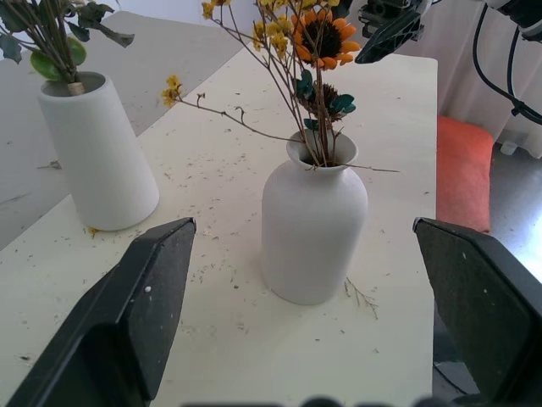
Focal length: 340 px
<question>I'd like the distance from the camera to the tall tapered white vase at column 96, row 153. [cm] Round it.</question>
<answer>The depth is 28 centimetres.</answer>
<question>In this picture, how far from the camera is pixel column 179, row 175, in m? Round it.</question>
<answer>0.40 metres or so.</answer>
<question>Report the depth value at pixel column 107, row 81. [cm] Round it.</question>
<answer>Roughly 27 centimetres.</answer>
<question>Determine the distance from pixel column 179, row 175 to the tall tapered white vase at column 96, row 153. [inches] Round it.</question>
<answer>Close to 5 inches.</answer>
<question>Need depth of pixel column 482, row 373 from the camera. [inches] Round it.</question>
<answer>I'd estimate 3 inches.</answer>
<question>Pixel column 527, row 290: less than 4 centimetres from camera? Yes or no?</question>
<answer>no</answer>
